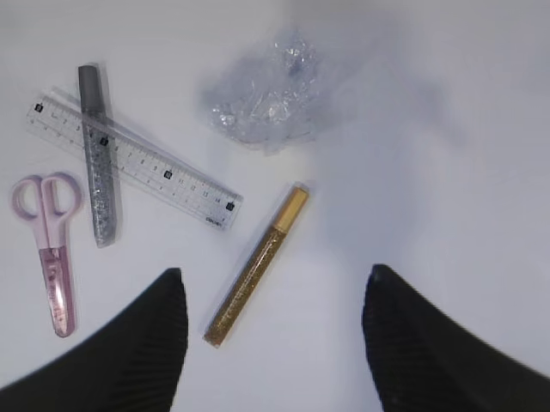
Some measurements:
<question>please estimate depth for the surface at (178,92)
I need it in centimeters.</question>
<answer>30.6 cm</answer>
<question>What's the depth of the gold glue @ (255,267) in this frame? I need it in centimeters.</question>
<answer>29.7 cm</answer>
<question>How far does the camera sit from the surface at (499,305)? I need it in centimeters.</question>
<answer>29.3 cm</answer>
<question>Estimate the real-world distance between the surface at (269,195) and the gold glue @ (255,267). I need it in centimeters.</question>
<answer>5.2 cm</answer>
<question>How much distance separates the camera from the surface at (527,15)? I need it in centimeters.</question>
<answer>27.7 cm</answer>
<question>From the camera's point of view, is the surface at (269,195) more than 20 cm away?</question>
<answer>yes</answer>
